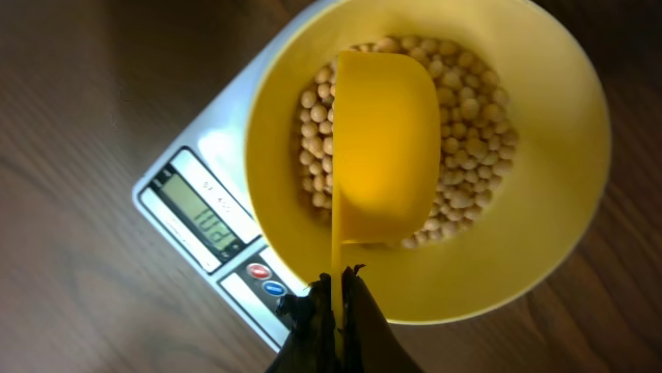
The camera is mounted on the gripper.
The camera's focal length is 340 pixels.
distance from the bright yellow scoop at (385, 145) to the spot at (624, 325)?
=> ~8.7 inches
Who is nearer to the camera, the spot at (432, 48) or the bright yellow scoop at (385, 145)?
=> The bright yellow scoop at (385, 145)
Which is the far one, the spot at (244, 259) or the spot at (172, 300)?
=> The spot at (172, 300)
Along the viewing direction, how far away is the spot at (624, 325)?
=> ~8.2 inches
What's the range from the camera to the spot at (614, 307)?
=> ~8.1 inches
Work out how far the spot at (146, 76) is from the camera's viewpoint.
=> ~7.8 inches
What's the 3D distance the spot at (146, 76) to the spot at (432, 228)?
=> ~7.2 inches
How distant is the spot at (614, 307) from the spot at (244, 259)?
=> ~9.0 inches
